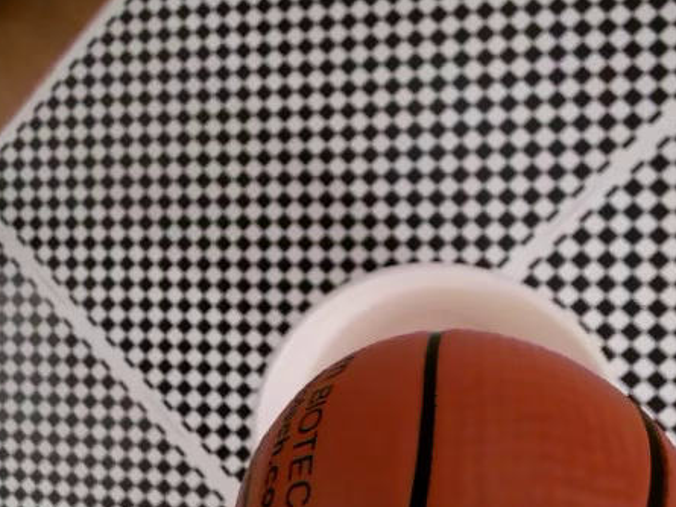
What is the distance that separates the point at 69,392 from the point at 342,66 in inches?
7.42

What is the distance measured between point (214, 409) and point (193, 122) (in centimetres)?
12.3

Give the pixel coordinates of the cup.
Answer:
[412, 290]

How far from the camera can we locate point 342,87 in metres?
0.220

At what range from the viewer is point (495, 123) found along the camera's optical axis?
20.6 cm

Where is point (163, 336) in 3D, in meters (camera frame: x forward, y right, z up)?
(0.233, -0.076, -0.036)

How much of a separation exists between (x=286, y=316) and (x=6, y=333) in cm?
13.6

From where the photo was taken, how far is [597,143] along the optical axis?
19.8 cm

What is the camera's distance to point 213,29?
0.759 feet

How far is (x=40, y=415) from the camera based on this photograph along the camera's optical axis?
247 millimetres

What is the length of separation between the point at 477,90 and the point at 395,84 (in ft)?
0.106

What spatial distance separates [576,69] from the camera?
0.659 ft

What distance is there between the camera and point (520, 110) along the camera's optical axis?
204 millimetres

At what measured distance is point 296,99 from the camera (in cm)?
22.3

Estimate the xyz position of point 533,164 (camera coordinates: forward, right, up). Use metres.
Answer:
(0.202, 0.075, 0.034)

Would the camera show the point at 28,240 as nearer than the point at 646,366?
No
